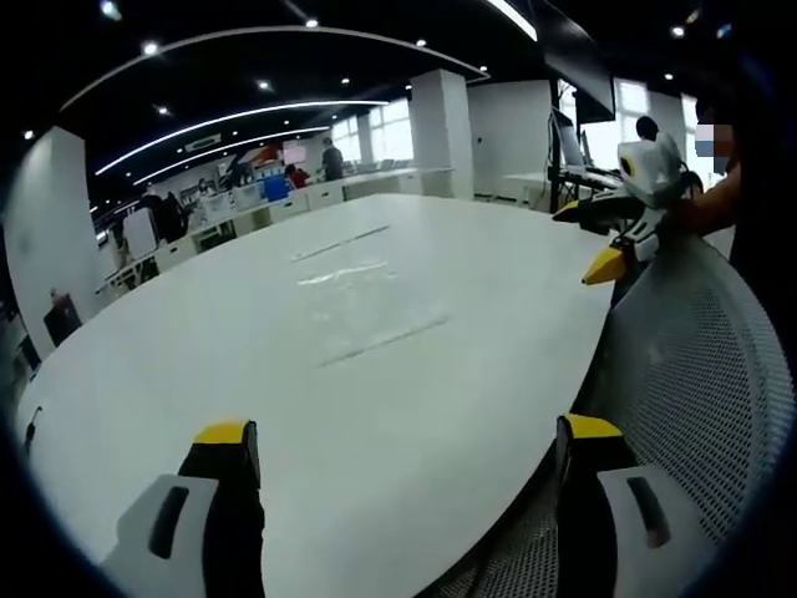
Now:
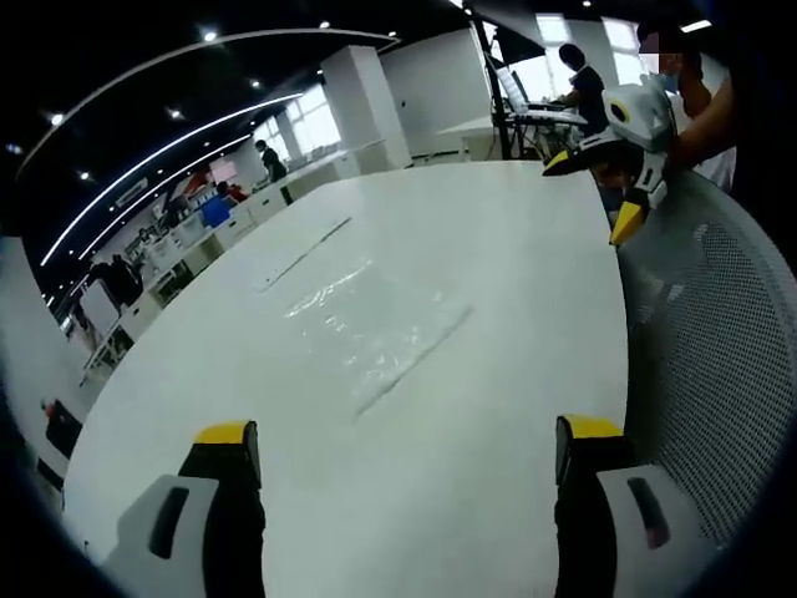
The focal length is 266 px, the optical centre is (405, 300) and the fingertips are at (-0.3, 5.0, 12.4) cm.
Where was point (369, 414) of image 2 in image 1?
[330, 370]
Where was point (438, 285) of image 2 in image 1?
[431, 295]
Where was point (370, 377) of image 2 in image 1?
[342, 344]
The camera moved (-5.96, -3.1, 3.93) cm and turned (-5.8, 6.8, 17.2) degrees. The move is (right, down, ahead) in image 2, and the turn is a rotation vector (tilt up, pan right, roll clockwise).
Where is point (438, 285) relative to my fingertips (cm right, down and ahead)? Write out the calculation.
In image 1: (431, 295)
Lens distortion: small
Without the rotation = (431, 295) rotated by (5.8, -6.8, -17.2) degrees = (393, 266)
Shift in x = 393 - 438 = -45 px
Pixels from centre = 393 - 405 = -12 px
Depth = (focal length × move right - pixels from centre × move ahead) / shift = (266 × (-5.96) - (-12) × 3.93) / (-45) = (-1585.36 - (-47.16)) / (-45) = -1538.2 / (-45) = 34.2 cm
Right of the camera = (x - centre x) × depth / focal length = (438 - 405) × 34.2 / 266 = 4.2 cm
Down from the camera = (y - centre y) × depth / focal length = (285 - 300) × 34.2 / 266 = -1.9 cm
From the fingertips = (right, down, depth) - fingertips = (4.2, -1.9, 34.2) - (-0.3, 5.0, 12.4) = (4.5, -6.9, 21.8) cm
If I closed now, would that point be between the fingertips? no
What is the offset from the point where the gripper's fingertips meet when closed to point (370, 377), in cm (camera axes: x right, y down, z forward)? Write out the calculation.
In image 1: (342, 344)
Lens distortion: small
Without the rotation = (342, 344) rotated by (5.8, -6.8, -17.2) degrees = (322, 340)
Shift in x = 322 - 370 = -48 px
Pixels from centre = 322 - 405 = -83 px
Depth = (focal length × move right - pixels from centre × move ahead) / shift = (266 × (-5.96) - (-83) × 3.93) / (-48) = (-1585.36 - (-326.19)) / (-48) = -1259.17 / (-48) = 26.2 cm
Right of the camera ≈ -3.6 cm
Down from the camera ≈ 7.9 cm
From the fingertips = (right, down, depth) - fingertips = (-3.6, 7.9, 26.2) - (-0.3, 5.0, 12.4) = (-3.3, 2.9, 13.8) cm
If I closed now, would that point be between the fingertips? no
